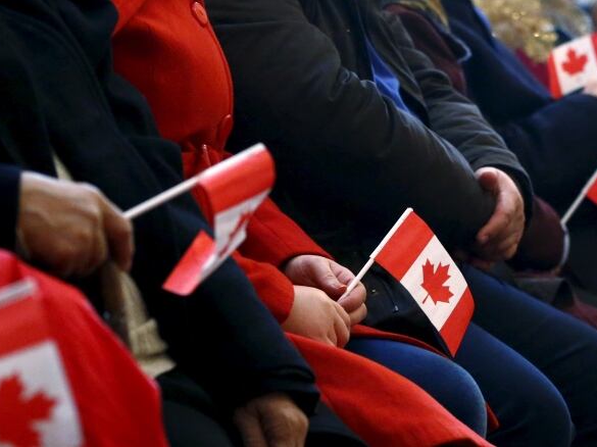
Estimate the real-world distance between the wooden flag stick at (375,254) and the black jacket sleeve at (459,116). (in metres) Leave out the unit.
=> 0.58
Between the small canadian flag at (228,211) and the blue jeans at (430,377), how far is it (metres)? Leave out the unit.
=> 0.48
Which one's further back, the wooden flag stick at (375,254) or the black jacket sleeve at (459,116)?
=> black jacket sleeve
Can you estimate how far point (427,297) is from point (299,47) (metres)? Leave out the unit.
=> 0.32
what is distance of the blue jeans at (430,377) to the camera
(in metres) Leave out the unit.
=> 1.87
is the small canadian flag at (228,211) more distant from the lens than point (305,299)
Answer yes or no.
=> no
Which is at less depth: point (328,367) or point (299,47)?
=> point (328,367)
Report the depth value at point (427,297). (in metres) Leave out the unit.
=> 1.89
